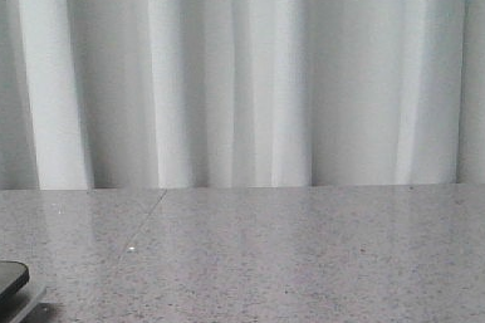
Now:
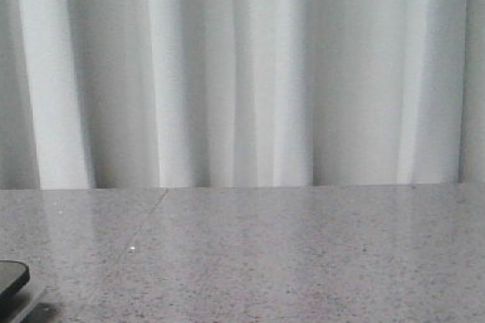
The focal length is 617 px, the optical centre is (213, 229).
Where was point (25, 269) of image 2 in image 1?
[25, 269]
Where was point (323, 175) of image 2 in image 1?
[322, 175]
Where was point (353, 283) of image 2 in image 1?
[351, 283]
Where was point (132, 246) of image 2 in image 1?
[131, 247]
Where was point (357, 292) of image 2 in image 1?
[355, 292]
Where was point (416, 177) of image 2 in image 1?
[414, 178]
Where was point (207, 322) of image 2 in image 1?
[206, 322]
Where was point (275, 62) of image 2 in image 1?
[274, 62]
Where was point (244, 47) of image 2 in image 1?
[243, 47]
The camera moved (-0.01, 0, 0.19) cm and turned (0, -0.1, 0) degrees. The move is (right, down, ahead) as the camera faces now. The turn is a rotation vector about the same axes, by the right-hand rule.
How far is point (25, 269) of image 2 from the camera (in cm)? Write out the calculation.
Same point in image 1: (25, 269)
Lens distortion: small
Corrected for the turn = (25, 269) rotated by (0, 0.1, 0) degrees = (26, 269)
Shift in x = 26 - 25 = 1 px, too small to triangulate
Estimated depth ≈ 39.9 cm
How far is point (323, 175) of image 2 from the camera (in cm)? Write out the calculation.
Same point in image 1: (322, 175)
Lens distortion: small
Corrected for the turn = (322, 175) rotated by (0, 0.1, 0) degrees = (323, 175)
Shift in x = 323 - 323 = 0 px, too small to triangulate
Estimated depth ≈ 74.6 cm
